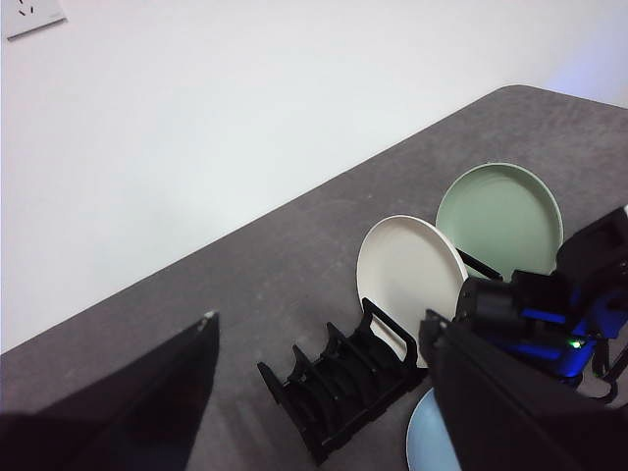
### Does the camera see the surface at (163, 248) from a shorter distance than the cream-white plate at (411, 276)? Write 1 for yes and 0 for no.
0

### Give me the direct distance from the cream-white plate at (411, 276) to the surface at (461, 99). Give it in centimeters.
69.2 cm

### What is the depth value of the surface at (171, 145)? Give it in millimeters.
807 mm

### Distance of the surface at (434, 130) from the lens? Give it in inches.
42.5 in

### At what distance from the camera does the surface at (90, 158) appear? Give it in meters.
0.749 m

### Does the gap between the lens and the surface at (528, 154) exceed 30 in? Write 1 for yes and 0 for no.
1

